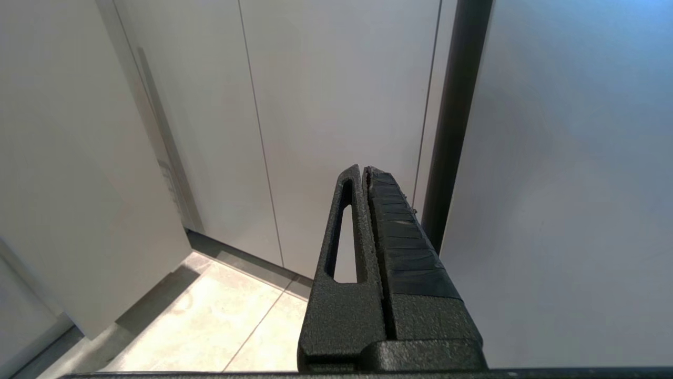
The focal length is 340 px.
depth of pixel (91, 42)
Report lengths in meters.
Approximately 0.577 meters.
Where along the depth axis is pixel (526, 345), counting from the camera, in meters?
It's about 0.527 meters away.
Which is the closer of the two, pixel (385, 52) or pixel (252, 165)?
That would be pixel (385, 52).
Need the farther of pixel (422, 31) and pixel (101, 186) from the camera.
Pixel (101, 186), it's more distant.
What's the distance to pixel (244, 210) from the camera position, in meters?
0.817 meters or so.
